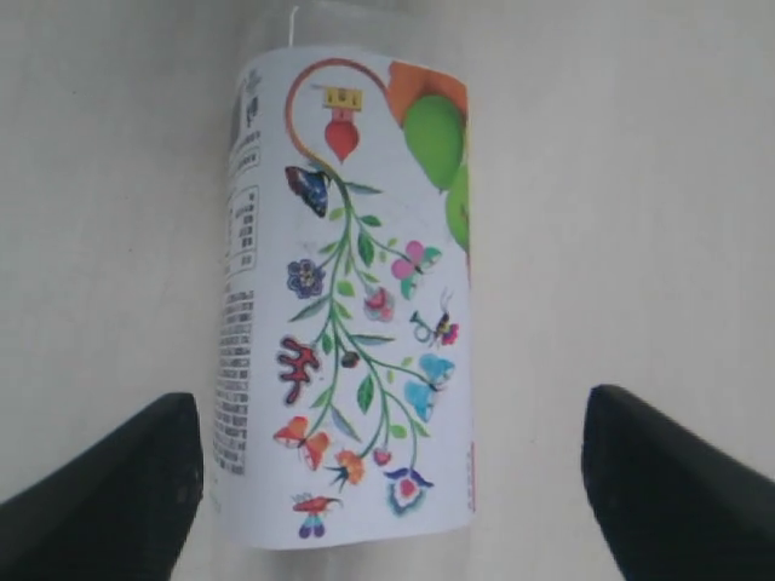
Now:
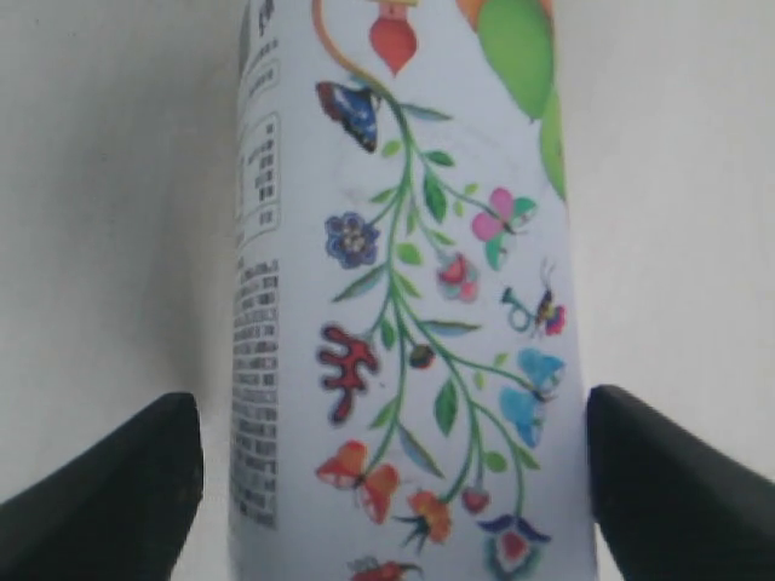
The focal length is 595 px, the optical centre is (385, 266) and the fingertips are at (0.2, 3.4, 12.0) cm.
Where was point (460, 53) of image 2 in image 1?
[390, 145]
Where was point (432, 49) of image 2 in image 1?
[370, 142]
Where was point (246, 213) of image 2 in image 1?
[232, 253]
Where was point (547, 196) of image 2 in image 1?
[450, 246]
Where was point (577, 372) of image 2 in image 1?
[465, 371]
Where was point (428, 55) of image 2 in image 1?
[366, 146]
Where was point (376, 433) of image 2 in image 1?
[315, 411]
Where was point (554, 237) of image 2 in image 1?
[453, 276]
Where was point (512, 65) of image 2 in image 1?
[428, 152]
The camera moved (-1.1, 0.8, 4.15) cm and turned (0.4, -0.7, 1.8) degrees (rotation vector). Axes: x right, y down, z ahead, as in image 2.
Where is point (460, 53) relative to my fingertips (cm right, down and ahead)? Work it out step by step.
Match in image 1: (390, 145)
Lens distortion: small
Without the rotation = (390, 145) rotated by (-0.4, 0.7, -1.8) degrees = (394, 149)
Disparity in y = 149 - 53 = 96 px
Pixels from centre = 149 - 266 = -117 px
Depth = (focal length * move down - pixels from centre * move ahead) / disparity = (595 * 0.8 - (-117) * 4.15) / 96 = (476 - (-485.55)) / 96 = 961.55 / 96 = 10.0 cm
Right of the camera = (x - centre x) * depth / focal length = (460 - 385) * 10.0 / 595 = 1.3 cm
Down from the camera = (y - centre y) * depth / focal length = (53 - 266) * 10.0 / 595 = -3.6 cm
From the fingertips = (right, down, depth) - fingertips = (1.3, -3.6, 10.0) - (0.2, 3.4, 12.0) = (1.1, -7.0, -2.0) cm
Between the fingers? no
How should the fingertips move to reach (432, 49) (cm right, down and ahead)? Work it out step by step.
Match in image 1: (370, 142)
Lens distortion: small
Without the rotation = (370, 142) rotated by (-0.4, 0.7, -1.8) degrees = (373, 147)
Disparity in y = 147 - 49 = 98 px
Pixels from centre = 147 - 266 = -119 px
Depth = (focal length * move down - pixels from centre * move ahead) / disparity = (595 * 0.8 - (-119) * 4.15) / 98 = (476 - (-493.85)) / 98 = 969.85 / 98 = 9.9 cm
Right of the camera = (x - centre x) * depth / focal length = (432 - 385) * 9.9 / 595 = 0.8 cm
Down from the camera = (y - centre y) * depth / focal length = (49 - 266) * 9.9 / 595 = -3.6 cm
From the fingertips = (right, down, depth) - fingertips = (0.8, -3.6, 9.9) - (0.2, 3.4, 12.0) = (0.6, -7.0, -2.1) cm
Between the fingers? no
